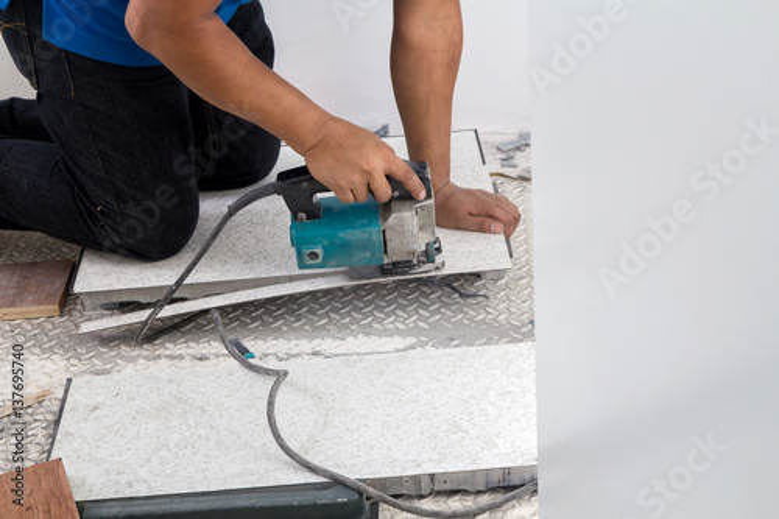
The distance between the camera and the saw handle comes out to 5.8 feet.
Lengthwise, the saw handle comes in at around 0.7 feet.
